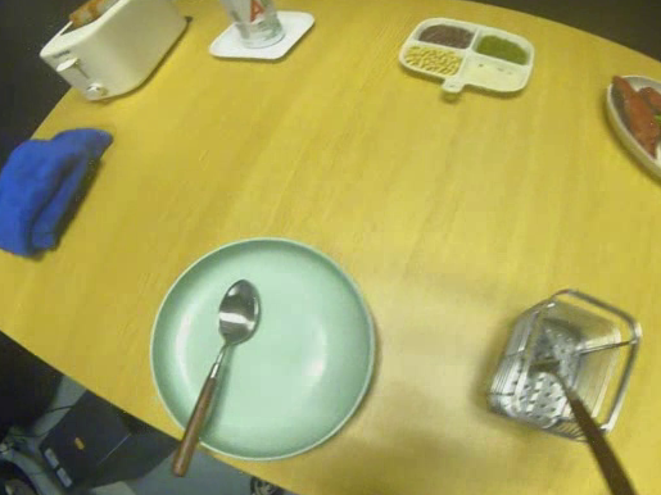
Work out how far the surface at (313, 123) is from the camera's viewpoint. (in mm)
464 millimetres.
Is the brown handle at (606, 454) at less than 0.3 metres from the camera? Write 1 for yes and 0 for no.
1
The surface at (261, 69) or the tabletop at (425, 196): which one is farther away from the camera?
The surface at (261, 69).
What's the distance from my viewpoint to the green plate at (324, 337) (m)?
0.355 metres.
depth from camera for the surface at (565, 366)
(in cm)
30.4 centimetres.
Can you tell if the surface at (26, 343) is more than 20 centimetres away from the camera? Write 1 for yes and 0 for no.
1
